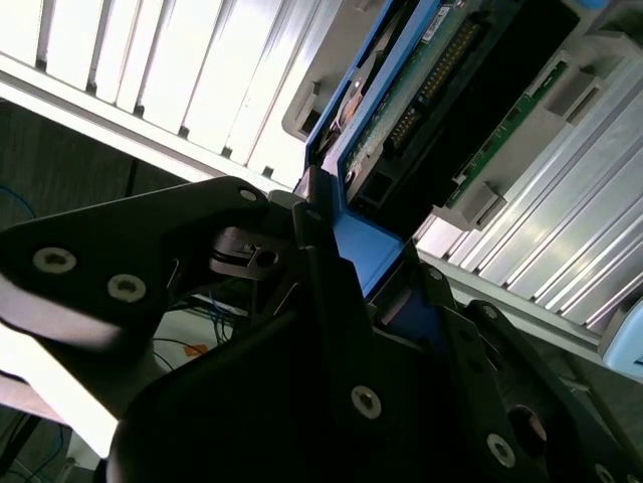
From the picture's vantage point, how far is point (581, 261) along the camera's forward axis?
40.5 centimetres

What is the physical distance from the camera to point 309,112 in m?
0.31

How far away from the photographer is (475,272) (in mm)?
417

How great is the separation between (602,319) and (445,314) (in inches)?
17.96

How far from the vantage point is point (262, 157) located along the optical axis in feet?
1.16

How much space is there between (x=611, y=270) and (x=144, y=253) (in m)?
0.48

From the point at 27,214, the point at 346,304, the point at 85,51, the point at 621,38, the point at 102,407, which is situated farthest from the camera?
the point at 27,214

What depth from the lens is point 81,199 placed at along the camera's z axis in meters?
1.30

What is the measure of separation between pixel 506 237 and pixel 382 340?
0.35 m

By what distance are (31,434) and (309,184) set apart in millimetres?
2252

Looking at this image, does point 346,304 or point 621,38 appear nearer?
point 346,304

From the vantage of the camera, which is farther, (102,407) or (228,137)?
(228,137)

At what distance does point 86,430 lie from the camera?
66mm

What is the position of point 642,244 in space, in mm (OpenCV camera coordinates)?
(324, 5, 395)

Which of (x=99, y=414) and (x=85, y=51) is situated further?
(x=85, y=51)

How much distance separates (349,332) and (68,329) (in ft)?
0.16

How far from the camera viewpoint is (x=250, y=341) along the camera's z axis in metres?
0.07

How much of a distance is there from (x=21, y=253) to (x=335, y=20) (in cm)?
28.5

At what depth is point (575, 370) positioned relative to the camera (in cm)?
159.5

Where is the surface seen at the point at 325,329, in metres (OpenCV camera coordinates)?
(0.001, 0.017, 0.075)

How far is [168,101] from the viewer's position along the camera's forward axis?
1.081 feet

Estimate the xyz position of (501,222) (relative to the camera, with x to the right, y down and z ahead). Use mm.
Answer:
(176, -16, 383)

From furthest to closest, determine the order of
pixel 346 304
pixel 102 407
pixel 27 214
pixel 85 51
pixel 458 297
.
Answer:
pixel 27 214, pixel 458 297, pixel 85 51, pixel 346 304, pixel 102 407
